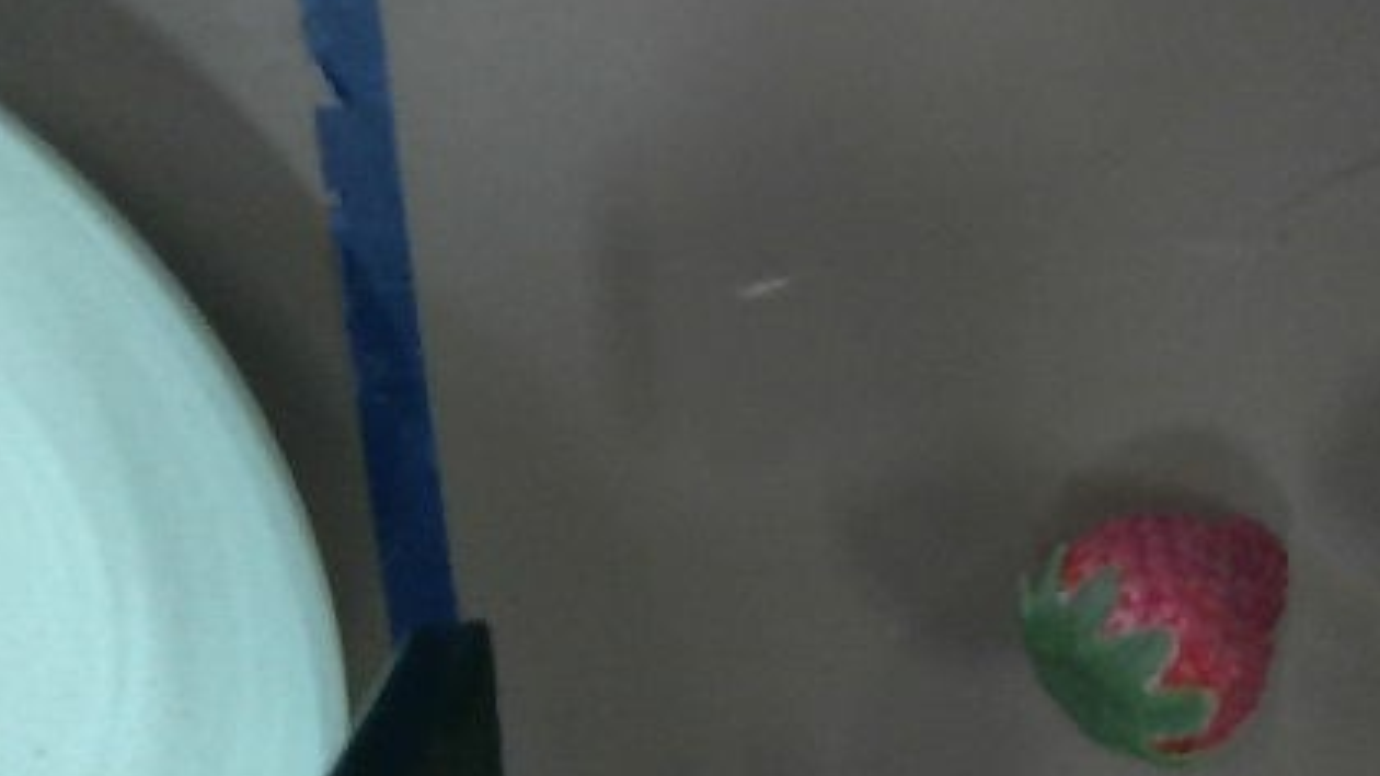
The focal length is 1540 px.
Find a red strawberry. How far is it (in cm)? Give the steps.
Position in the image: (1148, 616)
Edge pixels: (1026, 639), (1273, 639)
Size in pixels = 1273 − 1026 = 247 px
Real size ≈ 3.1 cm
Distance = focal length × real size ÷ size in pixels = 1540 × 3.1 ÷ 247 = 19.3 cm
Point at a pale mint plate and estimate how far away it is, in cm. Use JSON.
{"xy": [50, 646], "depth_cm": 20.6}
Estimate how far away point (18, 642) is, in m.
0.207
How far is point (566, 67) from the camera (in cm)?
19.0
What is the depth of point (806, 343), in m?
0.203
